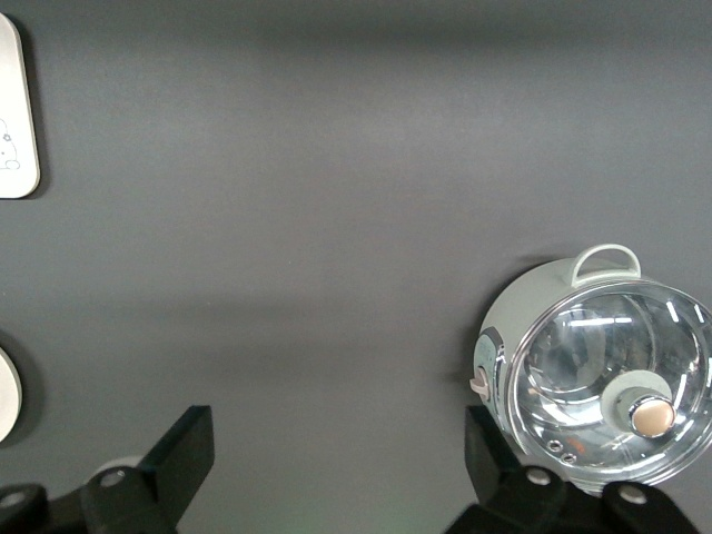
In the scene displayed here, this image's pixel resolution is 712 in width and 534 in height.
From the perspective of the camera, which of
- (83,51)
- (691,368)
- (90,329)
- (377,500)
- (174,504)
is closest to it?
(174,504)

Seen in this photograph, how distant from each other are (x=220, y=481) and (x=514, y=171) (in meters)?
0.600

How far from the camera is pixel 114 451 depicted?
24.56 inches

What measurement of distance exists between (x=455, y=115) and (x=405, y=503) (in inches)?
21.76

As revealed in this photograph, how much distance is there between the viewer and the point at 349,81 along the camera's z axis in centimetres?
52.4

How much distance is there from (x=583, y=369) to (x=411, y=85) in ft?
1.406

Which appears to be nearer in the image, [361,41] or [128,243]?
[361,41]

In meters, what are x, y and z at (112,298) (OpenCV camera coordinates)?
(-0.334, 0.041, 0.580)

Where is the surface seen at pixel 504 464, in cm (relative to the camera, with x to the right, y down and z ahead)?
(3.9, 5.2, 11.3)

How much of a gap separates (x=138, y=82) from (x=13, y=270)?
0.305 metres

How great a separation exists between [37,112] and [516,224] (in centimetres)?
62.3

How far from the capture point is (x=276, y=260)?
0.568 meters

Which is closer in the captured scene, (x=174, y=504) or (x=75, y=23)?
(x=174, y=504)

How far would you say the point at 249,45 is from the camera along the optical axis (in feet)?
1.698

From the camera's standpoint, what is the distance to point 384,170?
0.545 metres

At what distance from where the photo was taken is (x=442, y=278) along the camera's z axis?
0.571 meters

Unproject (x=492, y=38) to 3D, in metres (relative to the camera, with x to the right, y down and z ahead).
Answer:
(0.161, -0.277, 0.514)

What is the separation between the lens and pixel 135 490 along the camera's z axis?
0.344 feet

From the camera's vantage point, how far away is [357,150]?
21.26 inches

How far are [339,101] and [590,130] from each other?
0.314m

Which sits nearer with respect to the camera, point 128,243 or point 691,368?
point 691,368

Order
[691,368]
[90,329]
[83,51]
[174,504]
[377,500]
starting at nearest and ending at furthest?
1. [174,504]
2. [691,368]
3. [83,51]
4. [90,329]
5. [377,500]

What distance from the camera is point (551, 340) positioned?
56.6 centimetres
